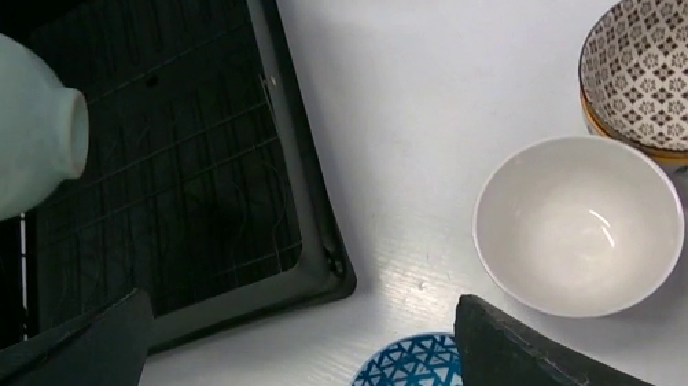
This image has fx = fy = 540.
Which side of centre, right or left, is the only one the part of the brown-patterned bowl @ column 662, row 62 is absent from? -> left
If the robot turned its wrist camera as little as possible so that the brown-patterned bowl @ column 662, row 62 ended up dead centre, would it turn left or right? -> right
